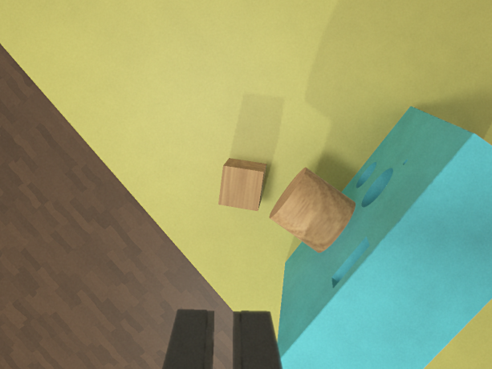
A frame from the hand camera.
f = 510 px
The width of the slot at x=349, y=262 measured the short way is 1.6 centimetres.
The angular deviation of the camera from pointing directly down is 15°.
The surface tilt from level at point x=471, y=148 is 0°.
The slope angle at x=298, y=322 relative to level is 90°.
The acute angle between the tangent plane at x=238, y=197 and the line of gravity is 90°.
